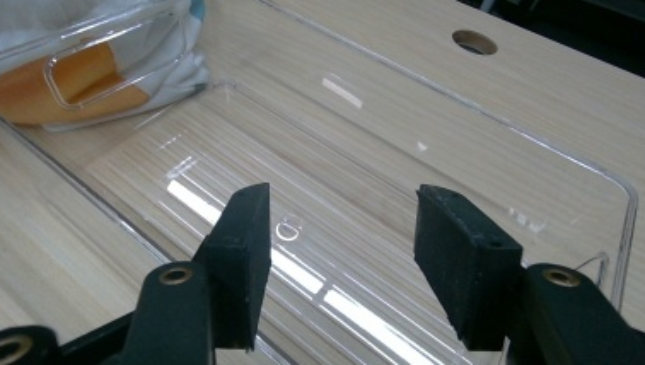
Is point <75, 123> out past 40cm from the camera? nope
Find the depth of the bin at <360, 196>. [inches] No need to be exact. 10in
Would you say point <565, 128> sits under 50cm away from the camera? yep
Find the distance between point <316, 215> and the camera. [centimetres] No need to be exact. 23cm
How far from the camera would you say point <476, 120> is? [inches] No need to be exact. 12in
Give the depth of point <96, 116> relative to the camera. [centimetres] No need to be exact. 24cm
